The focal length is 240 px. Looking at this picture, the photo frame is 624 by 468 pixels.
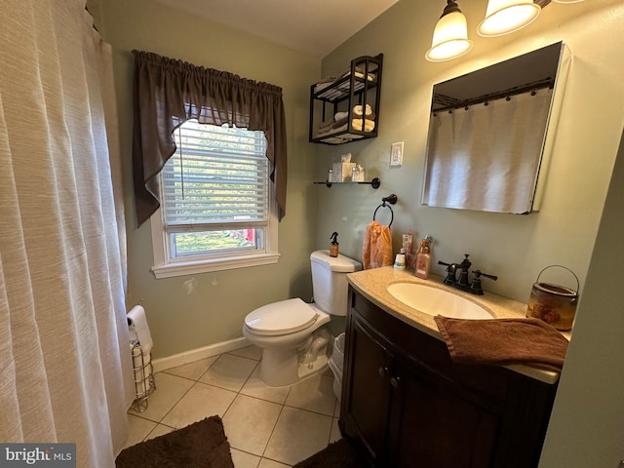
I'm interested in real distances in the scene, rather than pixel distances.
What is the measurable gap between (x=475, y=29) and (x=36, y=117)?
61.6 inches

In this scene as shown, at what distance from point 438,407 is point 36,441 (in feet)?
3.57

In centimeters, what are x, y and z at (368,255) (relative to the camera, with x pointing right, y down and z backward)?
(35, 14, -153)

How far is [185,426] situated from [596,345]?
1773mm

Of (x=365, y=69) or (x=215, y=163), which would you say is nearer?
(x=365, y=69)

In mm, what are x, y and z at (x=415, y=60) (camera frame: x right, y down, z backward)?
(556, -926, -1305)

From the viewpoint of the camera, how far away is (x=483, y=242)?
1070mm

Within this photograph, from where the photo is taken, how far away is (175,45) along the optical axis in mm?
1530

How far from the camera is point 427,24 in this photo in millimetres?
1231

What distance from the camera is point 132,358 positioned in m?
1.38

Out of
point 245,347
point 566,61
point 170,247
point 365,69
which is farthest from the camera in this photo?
point 245,347

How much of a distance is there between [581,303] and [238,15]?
209cm

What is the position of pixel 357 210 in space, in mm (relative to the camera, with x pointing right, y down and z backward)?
(326, -172, -1752)

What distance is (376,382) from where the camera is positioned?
1.04 metres

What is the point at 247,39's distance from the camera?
1715 millimetres

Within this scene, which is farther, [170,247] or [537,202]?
[170,247]

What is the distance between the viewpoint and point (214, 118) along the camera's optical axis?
163cm

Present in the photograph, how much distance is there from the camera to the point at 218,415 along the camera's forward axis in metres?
1.45

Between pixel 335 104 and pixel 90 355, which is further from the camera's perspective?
pixel 335 104

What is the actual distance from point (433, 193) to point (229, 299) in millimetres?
1661

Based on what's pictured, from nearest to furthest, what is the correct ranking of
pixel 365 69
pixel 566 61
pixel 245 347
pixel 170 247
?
1. pixel 566 61
2. pixel 365 69
3. pixel 170 247
4. pixel 245 347

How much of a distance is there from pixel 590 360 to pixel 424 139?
112cm

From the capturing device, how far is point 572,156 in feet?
2.68
